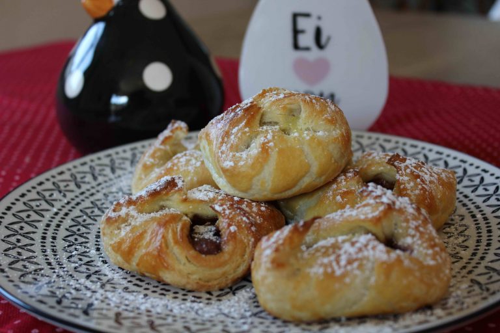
Report the point-to-point distance between the spot at pixel column 385, row 214 and the baked pastry at column 353, row 261. (Unit: mm) A rough figure will do. Don't use digits.
Answer: Twenty-eight millimetres
camera to the baked pastry at column 353, row 261 distance pls
(Unit: mm) A rough figure will do. Don't use digits.
Answer: Three hundred seventy-six millimetres
Any idea how far the spot at pixel column 411, row 185 is from the spot at pixel column 287, row 275 in mm? A rough figure will do. Don't use digits.
Answer: Ninety-nine millimetres
What's the range from the camera to the spot at pixel column 230, row 252 in mm? A rough figure will do. Don't use digits.
Answer: Four hundred sixteen millimetres
Between the spot at pixel column 411, row 185 and the spot at pixel column 287, row 275, what's closest to the camera?
Answer: The spot at pixel column 287, row 275
